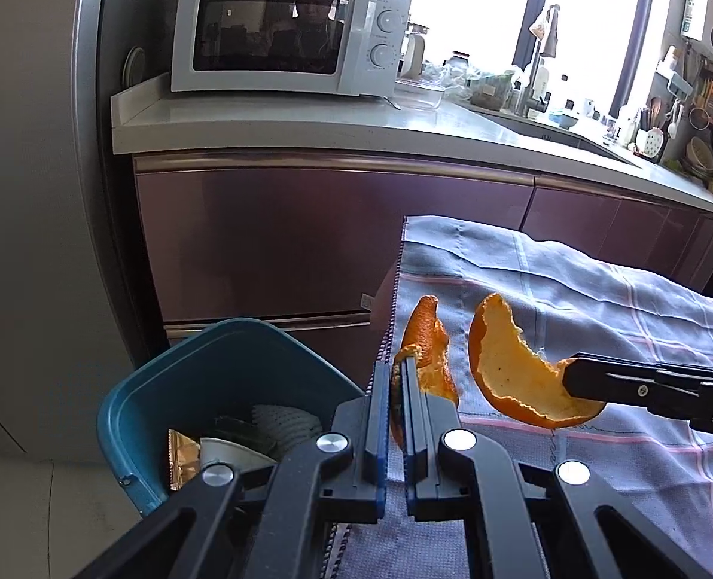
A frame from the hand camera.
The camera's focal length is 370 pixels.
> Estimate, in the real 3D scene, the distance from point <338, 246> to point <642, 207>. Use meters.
About 0.879 m apart.
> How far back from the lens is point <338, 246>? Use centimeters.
Estimated at 63.7 cm.
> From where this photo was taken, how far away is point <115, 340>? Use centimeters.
Roughly 51.7 cm from the viewpoint.
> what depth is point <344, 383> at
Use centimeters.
I'd say 31.0 cm.
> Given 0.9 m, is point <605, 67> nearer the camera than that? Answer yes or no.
No
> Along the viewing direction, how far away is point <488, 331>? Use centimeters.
That's 16.3 cm.
